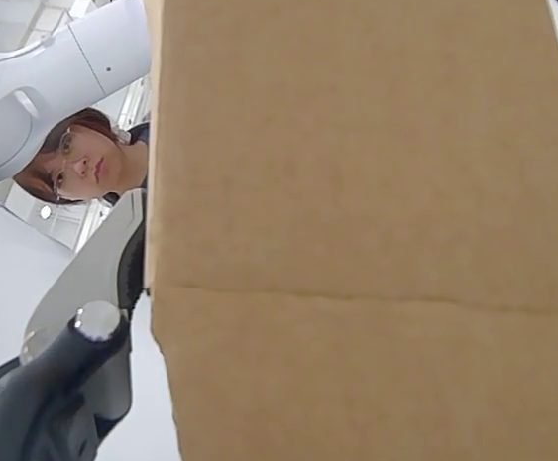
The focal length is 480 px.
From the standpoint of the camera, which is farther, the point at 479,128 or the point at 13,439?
the point at 479,128

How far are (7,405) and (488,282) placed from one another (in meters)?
0.07

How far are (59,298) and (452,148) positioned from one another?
0.07m

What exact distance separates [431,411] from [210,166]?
4.3 cm

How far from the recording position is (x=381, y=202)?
0.243ft

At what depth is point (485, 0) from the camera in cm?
9.4

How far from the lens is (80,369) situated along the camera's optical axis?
2.81 inches

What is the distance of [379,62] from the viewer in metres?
0.09

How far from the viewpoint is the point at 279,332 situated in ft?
0.21

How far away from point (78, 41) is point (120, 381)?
494 mm

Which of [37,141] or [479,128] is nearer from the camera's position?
[479,128]

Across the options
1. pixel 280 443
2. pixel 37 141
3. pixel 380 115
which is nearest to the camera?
pixel 280 443

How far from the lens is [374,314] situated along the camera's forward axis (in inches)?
2.66

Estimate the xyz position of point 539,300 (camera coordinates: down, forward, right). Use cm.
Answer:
(1.0, 7.4, 3.5)

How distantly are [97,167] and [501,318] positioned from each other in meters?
0.84

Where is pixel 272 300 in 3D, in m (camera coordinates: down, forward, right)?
(0.009, 0.065, -0.002)

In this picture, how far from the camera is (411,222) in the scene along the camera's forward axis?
0.243 feet

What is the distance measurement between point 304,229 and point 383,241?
1.1 cm

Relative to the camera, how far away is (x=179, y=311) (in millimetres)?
62

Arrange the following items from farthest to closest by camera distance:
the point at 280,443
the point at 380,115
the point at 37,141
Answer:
the point at 37,141 > the point at 380,115 > the point at 280,443

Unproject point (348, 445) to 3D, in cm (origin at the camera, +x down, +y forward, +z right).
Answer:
(2.6, 6.1, 0.8)

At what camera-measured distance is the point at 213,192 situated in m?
0.07
